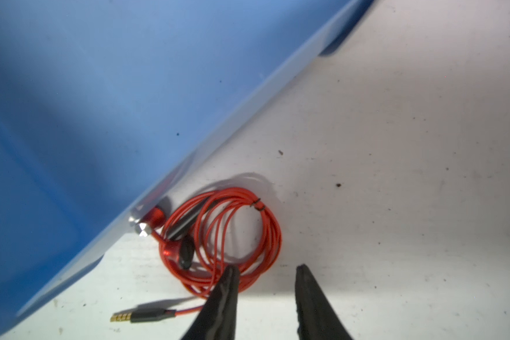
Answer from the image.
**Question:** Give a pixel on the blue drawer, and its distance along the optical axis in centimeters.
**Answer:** 73,81, 10.3 centimeters

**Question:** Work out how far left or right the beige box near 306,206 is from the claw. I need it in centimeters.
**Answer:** The camera can't see the beige box from here.

